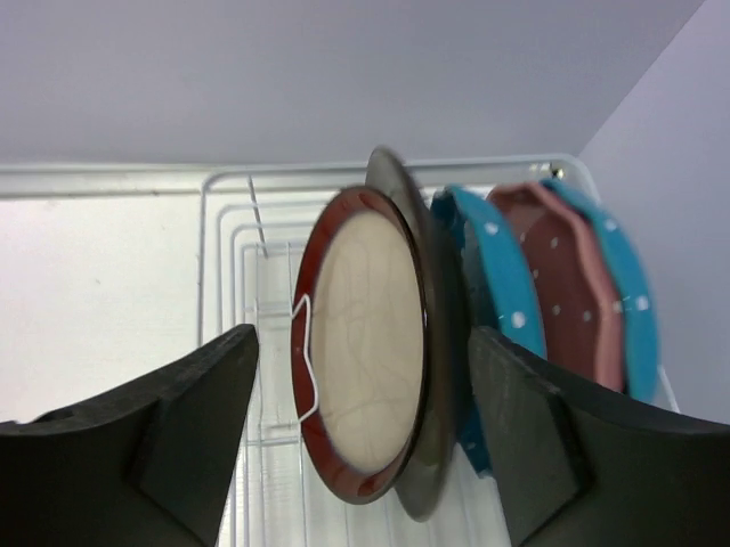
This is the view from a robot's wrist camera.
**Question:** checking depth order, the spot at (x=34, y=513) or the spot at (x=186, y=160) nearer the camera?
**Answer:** the spot at (x=34, y=513)

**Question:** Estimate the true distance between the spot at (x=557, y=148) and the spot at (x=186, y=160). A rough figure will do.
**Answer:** approx. 16 inches

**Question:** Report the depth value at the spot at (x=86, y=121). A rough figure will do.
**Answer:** approx. 16 inches

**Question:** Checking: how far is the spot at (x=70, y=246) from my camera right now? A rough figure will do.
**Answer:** approx. 17 inches

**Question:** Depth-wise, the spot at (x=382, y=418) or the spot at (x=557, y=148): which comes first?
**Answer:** the spot at (x=382, y=418)

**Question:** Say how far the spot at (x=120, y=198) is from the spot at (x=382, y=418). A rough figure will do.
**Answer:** approx. 14 inches

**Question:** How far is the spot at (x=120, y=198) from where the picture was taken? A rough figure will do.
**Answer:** approx. 18 inches

